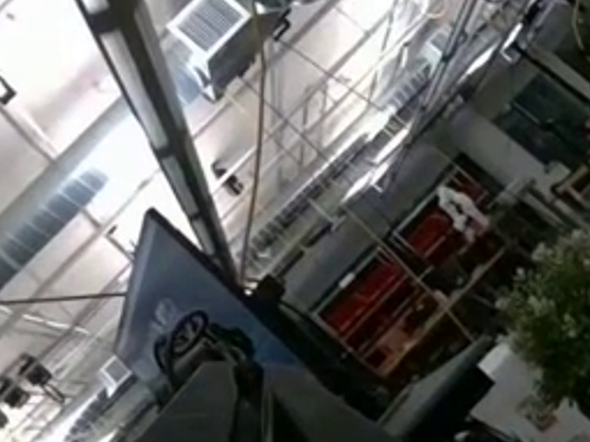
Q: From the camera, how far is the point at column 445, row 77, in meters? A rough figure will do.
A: 4.92 meters
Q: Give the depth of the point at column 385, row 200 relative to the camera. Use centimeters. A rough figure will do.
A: 492 centimeters
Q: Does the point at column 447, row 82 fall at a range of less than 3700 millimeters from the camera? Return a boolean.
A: false
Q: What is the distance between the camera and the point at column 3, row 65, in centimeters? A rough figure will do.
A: 315 centimeters
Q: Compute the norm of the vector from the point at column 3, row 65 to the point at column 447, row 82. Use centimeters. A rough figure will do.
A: 284 centimeters
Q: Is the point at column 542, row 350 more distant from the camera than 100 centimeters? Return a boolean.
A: false
